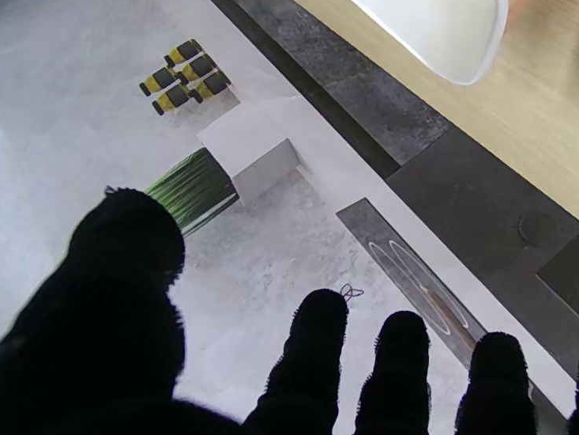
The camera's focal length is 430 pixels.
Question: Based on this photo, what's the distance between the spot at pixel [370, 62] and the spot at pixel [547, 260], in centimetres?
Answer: 30.0 cm

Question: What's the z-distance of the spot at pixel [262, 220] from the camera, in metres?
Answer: 0.487 m

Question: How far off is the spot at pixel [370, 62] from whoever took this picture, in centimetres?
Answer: 51.1 cm

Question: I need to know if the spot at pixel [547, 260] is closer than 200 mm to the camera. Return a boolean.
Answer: false

